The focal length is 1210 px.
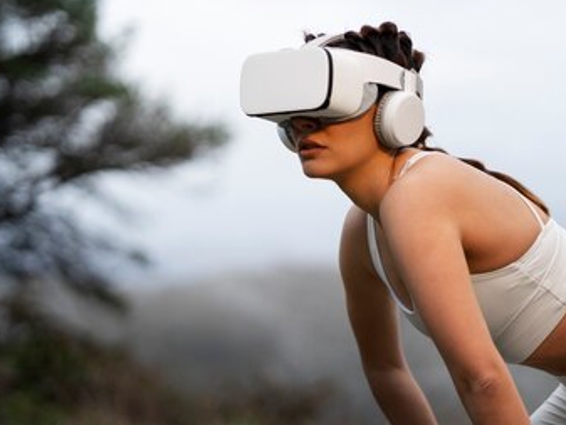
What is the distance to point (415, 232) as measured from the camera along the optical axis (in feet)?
7.40

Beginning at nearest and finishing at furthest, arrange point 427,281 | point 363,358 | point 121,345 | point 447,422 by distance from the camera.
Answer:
point 427,281
point 363,358
point 447,422
point 121,345

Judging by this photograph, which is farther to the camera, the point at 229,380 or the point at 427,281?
the point at 229,380

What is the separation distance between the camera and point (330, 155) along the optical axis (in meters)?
2.47

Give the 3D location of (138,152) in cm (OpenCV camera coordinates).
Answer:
(-155, -65, 1322)

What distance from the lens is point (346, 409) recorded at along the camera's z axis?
10.2 meters

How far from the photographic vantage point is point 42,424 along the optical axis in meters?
8.27

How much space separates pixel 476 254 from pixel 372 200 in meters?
0.25

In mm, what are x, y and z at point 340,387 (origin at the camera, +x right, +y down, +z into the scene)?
(494, 1516, 10477)

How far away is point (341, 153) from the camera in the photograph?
2472mm

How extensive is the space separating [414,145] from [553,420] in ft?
2.41

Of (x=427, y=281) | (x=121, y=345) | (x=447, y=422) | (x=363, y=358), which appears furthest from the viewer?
(x=121, y=345)

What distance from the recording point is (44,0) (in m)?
12.7

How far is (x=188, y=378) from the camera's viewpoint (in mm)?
11477

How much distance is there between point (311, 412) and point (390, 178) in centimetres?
772

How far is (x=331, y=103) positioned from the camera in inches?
94.5

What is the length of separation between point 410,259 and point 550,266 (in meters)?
0.37

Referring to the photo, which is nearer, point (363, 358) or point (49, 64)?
point (363, 358)

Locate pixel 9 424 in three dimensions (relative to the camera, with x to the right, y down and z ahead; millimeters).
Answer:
(-1807, 1402, 8133)

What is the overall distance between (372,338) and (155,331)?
11.8 metres

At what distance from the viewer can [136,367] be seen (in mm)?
11753

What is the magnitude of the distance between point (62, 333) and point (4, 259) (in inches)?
51.3

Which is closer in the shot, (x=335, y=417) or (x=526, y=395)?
(x=335, y=417)
